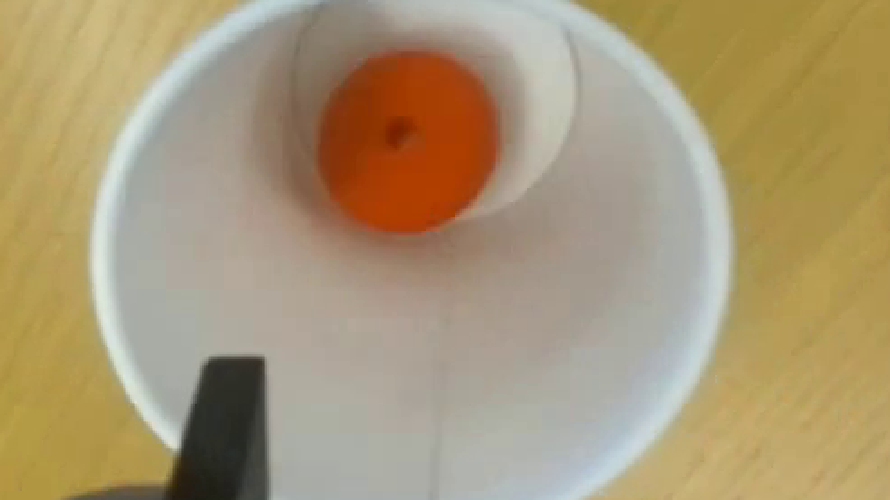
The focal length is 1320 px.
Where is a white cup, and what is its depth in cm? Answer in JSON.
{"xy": [484, 349], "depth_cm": 24.4}
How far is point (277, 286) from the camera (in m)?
0.240
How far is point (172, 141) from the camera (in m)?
0.190
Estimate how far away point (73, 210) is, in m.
0.305
